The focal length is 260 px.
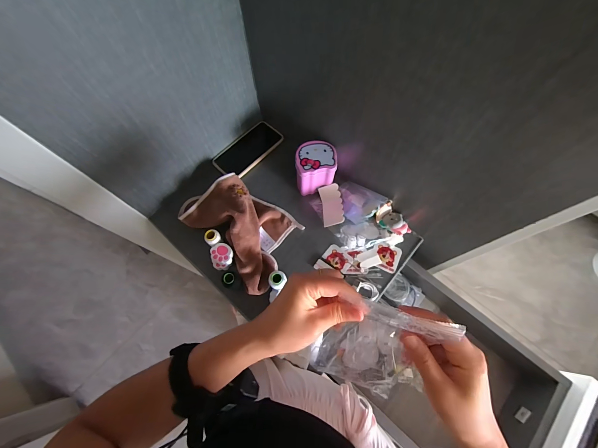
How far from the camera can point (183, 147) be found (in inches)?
19.88

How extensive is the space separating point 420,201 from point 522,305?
3.491 ft

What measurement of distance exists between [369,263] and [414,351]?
274mm

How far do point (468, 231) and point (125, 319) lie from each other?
1263 millimetres

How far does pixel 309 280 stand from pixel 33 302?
132.8 centimetres

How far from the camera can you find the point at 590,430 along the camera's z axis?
36.57 inches

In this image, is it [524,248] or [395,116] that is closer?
[395,116]

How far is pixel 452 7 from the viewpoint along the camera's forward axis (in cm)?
23.6

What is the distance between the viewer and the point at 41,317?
102.3 cm

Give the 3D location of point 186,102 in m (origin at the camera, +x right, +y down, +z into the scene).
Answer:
(-0.192, -0.207, 0.445)

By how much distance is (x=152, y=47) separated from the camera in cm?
35.6

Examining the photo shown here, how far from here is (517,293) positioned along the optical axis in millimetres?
1184

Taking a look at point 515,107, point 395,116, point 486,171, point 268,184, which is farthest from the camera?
point 268,184

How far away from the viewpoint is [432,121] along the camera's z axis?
1.083ft

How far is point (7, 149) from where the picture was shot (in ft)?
1.136

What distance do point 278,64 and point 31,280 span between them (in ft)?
4.269

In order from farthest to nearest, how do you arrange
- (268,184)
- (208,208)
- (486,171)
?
1. (268,184)
2. (208,208)
3. (486,171)

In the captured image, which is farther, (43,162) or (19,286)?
(19,286)

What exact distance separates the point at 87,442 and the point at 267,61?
0.548 meters

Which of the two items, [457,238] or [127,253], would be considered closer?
[457,238]

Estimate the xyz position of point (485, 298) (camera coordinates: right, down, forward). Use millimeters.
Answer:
(808, 325, 1130)

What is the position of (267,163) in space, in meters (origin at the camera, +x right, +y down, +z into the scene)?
(-0.073, -0.141, 0.600)

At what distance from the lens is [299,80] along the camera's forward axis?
1.498 feet
